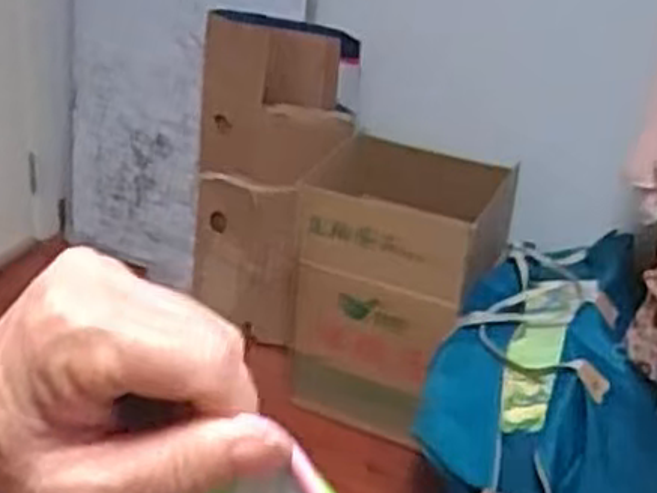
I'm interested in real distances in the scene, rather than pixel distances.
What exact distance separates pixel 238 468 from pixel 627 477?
1302mm

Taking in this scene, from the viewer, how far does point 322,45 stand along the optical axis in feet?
6.31

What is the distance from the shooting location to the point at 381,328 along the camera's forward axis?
1.78 m

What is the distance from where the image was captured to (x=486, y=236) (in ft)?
6.13

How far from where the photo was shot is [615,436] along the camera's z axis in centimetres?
146.6

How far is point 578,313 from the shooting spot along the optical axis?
66.28 inches

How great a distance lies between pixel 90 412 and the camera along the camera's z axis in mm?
277

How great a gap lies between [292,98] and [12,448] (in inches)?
66.39

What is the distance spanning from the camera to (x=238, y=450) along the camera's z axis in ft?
0.89

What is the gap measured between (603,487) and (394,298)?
0.46 metres

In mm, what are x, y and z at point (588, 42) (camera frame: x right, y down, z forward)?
(401, -318, 1570)

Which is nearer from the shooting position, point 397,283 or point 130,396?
point 130,396

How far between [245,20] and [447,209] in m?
0.54

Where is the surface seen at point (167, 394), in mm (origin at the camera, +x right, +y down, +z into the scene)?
(-43, 38, 272)

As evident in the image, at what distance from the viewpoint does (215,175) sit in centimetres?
205.6

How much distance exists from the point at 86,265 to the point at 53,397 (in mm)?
38

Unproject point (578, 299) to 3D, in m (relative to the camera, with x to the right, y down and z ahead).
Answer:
(0.400, 0.081, 1.687)

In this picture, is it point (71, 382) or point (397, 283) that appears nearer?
point (71, 382)

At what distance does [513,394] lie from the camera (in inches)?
63.11

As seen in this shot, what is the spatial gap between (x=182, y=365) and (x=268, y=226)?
1773 millimetres
